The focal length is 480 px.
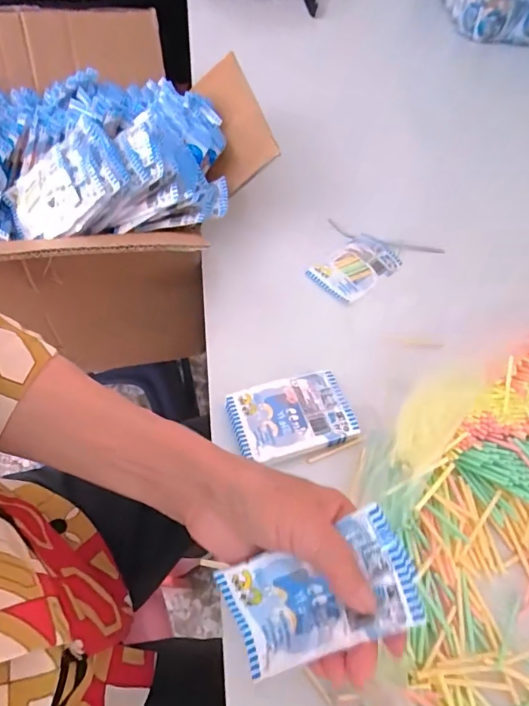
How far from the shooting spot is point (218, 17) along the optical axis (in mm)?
1108

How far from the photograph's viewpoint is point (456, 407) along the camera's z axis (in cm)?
40.8

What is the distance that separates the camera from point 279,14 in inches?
42.70

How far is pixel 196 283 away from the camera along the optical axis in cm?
62.5

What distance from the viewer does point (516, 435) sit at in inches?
15.70

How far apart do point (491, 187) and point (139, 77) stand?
3.437ft

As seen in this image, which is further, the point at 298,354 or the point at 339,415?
the point at 298,354

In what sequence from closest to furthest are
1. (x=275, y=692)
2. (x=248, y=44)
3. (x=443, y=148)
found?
1. (x=275, y=692)
2. (x=248, y=44)
3. (x=443, y=148)

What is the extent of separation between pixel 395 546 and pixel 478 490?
0.527 feet

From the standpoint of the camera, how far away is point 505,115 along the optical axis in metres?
1.140

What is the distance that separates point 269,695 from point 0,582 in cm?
24.8

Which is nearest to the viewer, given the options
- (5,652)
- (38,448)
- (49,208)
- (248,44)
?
(5,652)

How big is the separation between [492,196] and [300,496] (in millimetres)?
1390

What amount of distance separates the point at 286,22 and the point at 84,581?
3.957ft

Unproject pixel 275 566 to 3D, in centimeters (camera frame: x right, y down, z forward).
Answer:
(0.6, 12.2, 27.3)

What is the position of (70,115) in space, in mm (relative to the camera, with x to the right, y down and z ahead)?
(-224, -274, 550)

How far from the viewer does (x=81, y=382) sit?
314 millimetres

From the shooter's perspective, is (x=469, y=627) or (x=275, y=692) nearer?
(x=469, y=627)

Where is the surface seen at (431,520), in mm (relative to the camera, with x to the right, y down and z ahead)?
(127, 128, 363)

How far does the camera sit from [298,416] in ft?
1.394

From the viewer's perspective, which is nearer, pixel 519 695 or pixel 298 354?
pixel 519 695

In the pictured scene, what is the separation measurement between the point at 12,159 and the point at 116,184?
15.9 cm

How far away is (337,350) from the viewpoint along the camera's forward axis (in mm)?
569
